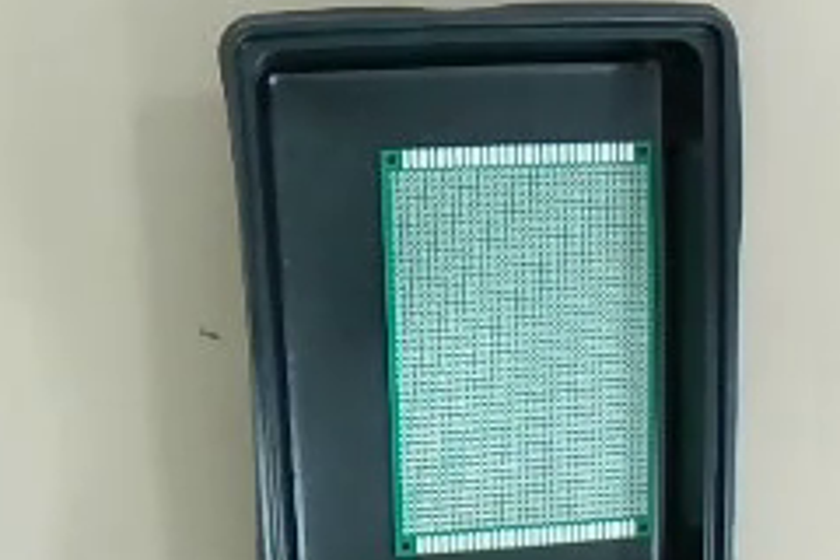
Input: 5 centimeters wide hole, the BCB located at (519, 355) pass or not
Output: No.
Input: Okay, and how long is the BCB located at (519, 355)? Answer in a sentence.
Output: That's around 11.9 centimeters.
Input: Please give distance of the black ESD tray located at (327, 379) from the BCB located at (519, 355). Tell me briefly.
Output: Straight line: 5.6 centimeters.
